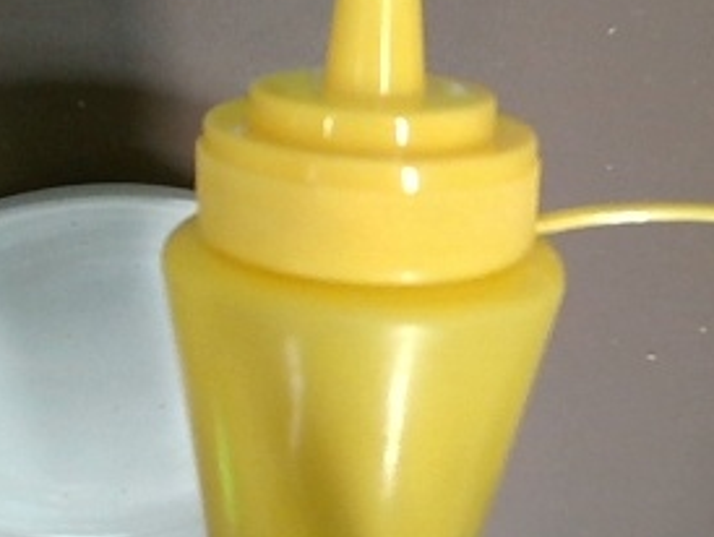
Of the surface at [371, 92] and the surface at [585, 102], which lies nearer to the camera?
Answer:
surface at [371, 92]
Distance of the surface at [389, 71] from the lens? Give it in meters. Just the number.
Answer:
0.100
Measured from the camera, is the surface at [478, 113] farther than the surface at [316, 24]?
Answer:
no
what is distance of the surface at [264, 84] to the camera
Give it in meters. Just the number.
Answer:
0.105
